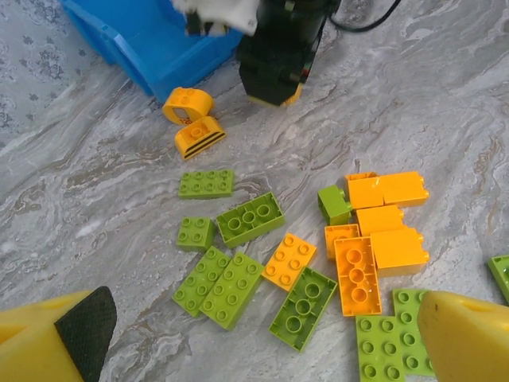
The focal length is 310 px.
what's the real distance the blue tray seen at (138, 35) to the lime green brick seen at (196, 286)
About 47.7 cm
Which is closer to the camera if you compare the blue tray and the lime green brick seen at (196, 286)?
The lime green brick
